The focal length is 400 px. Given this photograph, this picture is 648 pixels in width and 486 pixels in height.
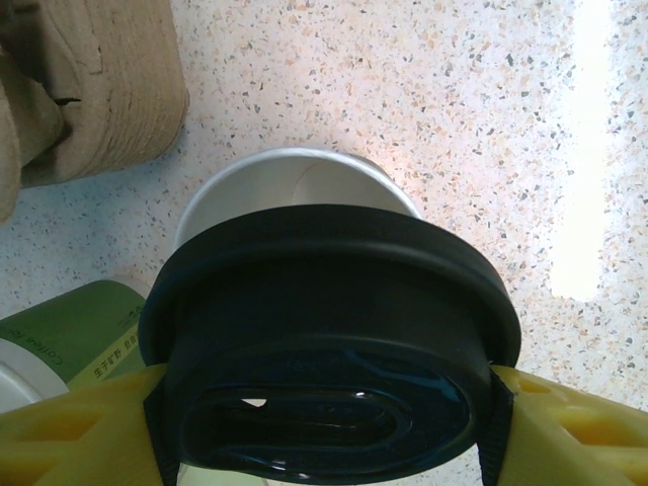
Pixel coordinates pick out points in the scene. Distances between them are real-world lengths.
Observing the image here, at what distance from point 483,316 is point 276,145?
166 millimetres

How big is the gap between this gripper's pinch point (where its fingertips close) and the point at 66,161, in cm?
11.9

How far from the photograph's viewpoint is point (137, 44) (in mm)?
142

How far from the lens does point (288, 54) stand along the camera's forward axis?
205 mm

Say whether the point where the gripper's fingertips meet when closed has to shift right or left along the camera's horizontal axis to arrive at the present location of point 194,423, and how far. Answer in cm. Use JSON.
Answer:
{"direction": "left", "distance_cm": 2.8}

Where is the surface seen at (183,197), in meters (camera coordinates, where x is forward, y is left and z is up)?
(0.242, 0.086, 0.027)

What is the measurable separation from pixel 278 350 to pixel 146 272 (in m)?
0.229

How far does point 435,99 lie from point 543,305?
0.429 ft

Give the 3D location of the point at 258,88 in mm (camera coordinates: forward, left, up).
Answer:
(213, 35, 83)

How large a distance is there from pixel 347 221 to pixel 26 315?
20.6 centimetres

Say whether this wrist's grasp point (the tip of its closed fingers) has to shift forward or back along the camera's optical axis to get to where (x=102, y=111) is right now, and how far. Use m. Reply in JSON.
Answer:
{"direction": "forward", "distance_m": 0.037}

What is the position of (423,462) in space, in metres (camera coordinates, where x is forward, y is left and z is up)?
(0.097, -0.025, -0.054)

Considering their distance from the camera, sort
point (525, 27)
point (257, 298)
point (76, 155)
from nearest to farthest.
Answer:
1. point (257, 298)
2. point (76, 155)
3. point (525, 27)

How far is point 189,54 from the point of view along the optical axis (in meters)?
0.213

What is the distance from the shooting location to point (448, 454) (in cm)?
9.2

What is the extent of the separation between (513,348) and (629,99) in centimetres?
16.9

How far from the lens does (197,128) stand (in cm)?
22.6

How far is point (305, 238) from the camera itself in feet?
0.217

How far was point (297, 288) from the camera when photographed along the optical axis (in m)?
0.068

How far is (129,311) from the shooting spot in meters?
0.237

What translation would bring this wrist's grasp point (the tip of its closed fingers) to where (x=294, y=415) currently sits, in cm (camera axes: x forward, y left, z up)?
(0.0, 0.8, -0.7)

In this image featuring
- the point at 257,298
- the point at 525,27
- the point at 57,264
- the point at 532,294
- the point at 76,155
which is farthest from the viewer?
the point at 57,264

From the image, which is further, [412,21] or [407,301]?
[412,21]

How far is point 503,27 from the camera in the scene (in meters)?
0.185

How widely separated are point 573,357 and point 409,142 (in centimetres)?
16.0

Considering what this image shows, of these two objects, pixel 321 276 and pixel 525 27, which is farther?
pixel 525 27

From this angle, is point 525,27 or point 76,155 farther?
point 525,27
